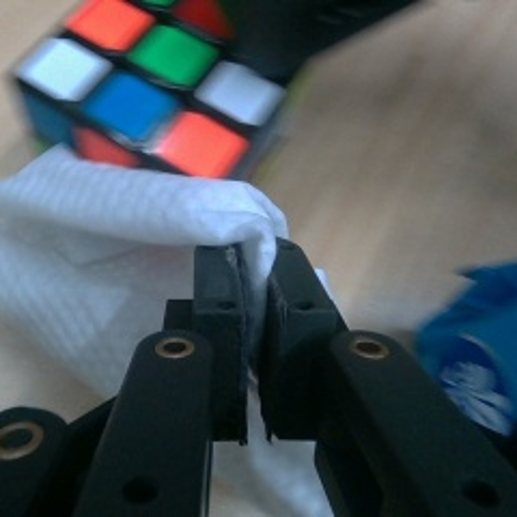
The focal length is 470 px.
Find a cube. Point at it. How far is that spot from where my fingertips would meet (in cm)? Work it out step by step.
Where the fingertips would meet: pixel (242, 285), depth: about 11.2 cm
Cube: pixel (138, 91), depth: about 10.5 cm
Ahead = object depth - fingertip depth = 10.5 - 11.2 = -0.7 cm
Right of the fingertips: about -2.4 cm
Down from the fingertips: about -4.4 cm
Total distance = sqrt(ahead^2 + right^2 + down^2) = sqrt((-0.7)^2 + (-2.4)^2 + (-4.4)^2) = 5.1 cm
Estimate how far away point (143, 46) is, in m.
0.109
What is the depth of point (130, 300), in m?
0.106
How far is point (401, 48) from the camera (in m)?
0.198
